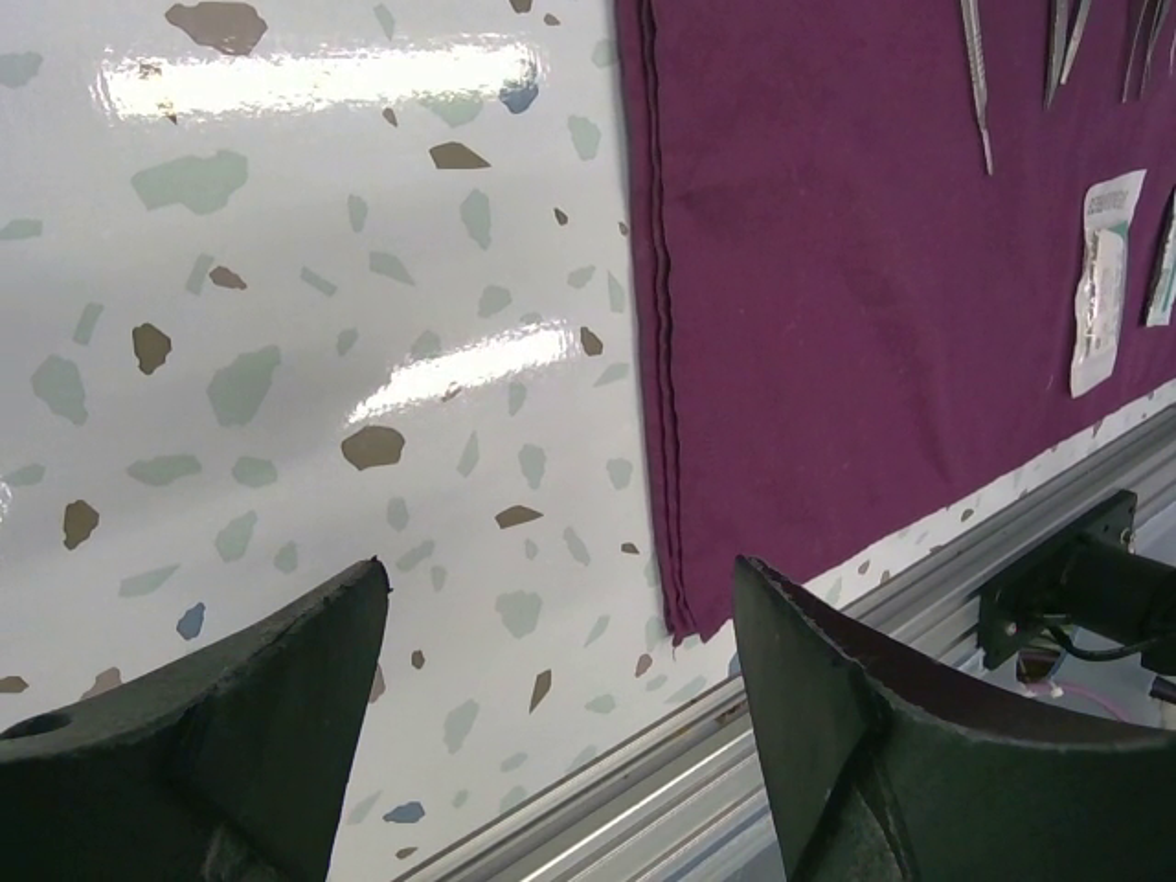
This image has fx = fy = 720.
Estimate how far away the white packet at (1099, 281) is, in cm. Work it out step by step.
Actual size ≈ 13.0 cm
Edges: (1082, 393), (1116, 179)
Size in pixels = √((1116 − 1082)² + (393 − 179)²) = 217 px
Distance from the camera = focal length × actual size ÷ size in pixels = 720 × 13.0 ÷ 217 = 43.1 cm
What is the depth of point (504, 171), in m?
0.218
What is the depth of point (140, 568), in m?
0.191
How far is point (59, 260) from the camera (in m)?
0.164
